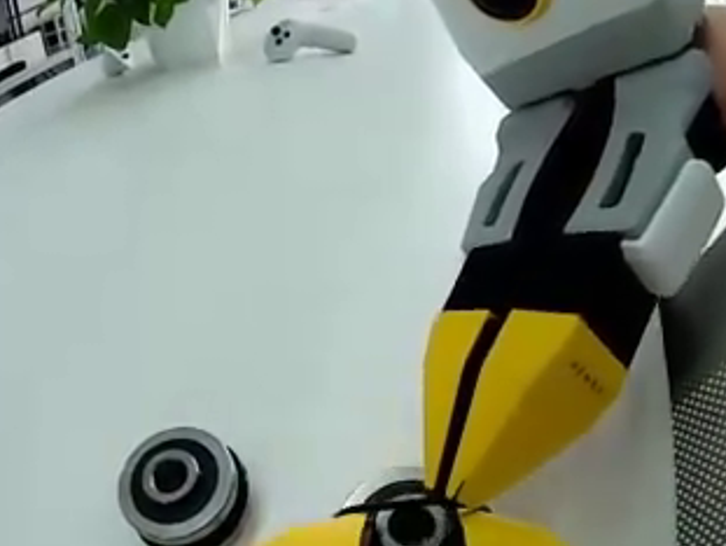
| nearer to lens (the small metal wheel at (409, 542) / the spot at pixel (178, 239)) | small metal wheel at (409, 542) |
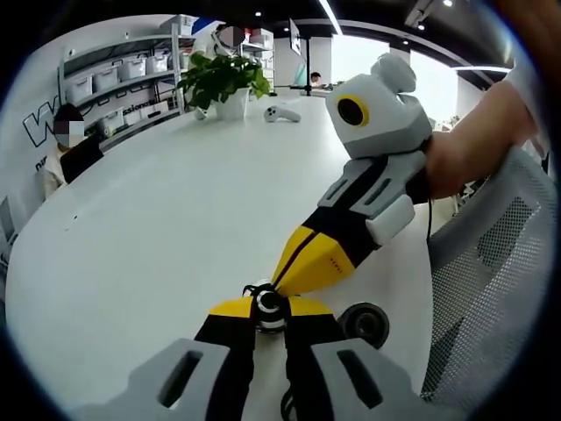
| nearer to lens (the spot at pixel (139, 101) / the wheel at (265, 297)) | wheel at (265, 297) |
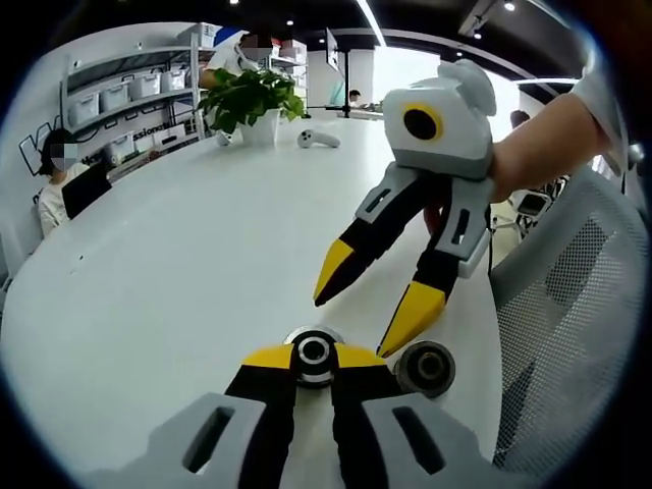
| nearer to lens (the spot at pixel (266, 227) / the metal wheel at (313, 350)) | metal wheel at (313, 350) |
